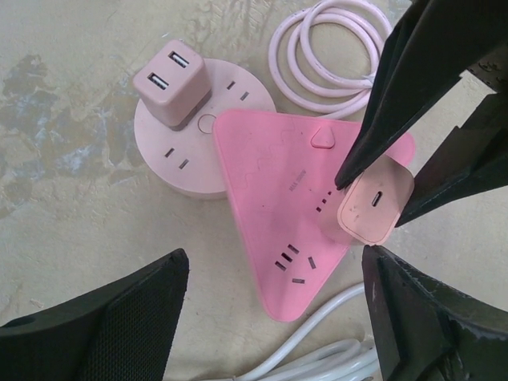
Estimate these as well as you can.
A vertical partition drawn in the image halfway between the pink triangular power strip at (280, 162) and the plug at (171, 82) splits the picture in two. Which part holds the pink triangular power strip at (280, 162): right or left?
right
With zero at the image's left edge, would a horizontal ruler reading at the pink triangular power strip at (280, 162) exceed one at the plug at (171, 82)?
yes
